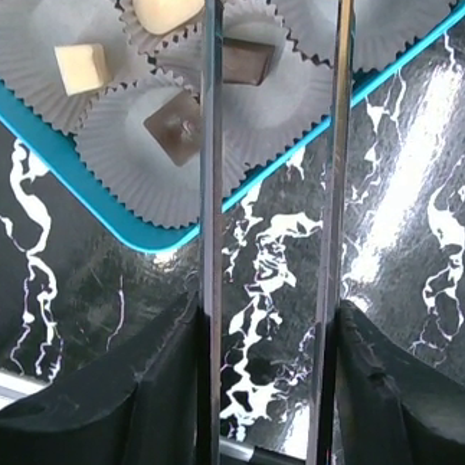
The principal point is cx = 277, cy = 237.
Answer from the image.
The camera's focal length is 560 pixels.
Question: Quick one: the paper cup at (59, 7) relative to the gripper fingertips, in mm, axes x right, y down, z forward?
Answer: -90, -116, 87

